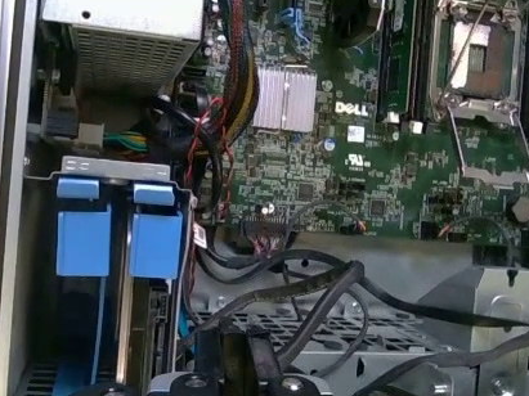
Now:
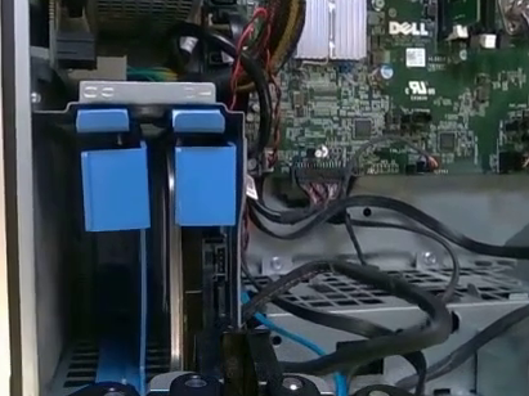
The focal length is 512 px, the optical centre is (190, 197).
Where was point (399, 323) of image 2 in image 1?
[314, 365]
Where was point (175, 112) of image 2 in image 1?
[136, 186]
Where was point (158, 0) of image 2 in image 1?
[136, 77]
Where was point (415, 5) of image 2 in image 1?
[358, 90]
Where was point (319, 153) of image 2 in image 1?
[266, 210]
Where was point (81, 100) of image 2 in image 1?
[63, 171]
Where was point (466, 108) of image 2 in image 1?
[396, 181]
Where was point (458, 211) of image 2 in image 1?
[384, 268]
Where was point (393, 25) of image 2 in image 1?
[339, 104]
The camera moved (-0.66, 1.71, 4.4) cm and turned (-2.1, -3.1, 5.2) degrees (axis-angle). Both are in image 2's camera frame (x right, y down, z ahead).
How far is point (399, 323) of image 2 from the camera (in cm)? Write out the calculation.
Same point in image 1: (314, 365)
Lens distortion: small
With the camera's turn undone = (314, 365) rotated by (2.1, 3.1, -5.2) degrees = (356, 334)
Shift in x = 356 - 399 = -43 px
Pixels from centre = 356 - 190 = 166 px
Depth = (focal length * move right - pixels from centre * move ahead) / shift = (512 * (-0.66) - 166 * 4.4) / (-43) = (-337.92 - 730.4) / (-43) = -1068.32 / (-43) = 24.8 cm
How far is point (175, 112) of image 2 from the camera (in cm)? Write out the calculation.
Same point in image 1: (136, 186)
Lens distortion: small
With the camera's turn undone = (136, 186) rotated by (2.1, 3.1, -5.2) degrees = (162, 171)
Shift in y = 171 - 112 = 59 px
Pixels from centre = 171 - 197 = -26 px
Depth = (focal length * move down - pixels from centre * move ahead) / shift = (512 * 1.71 - (-26) * 4.4) / 59 = (875.52 - (-114.4)) / 59 = 989.92 / 59 = 16.8 cm
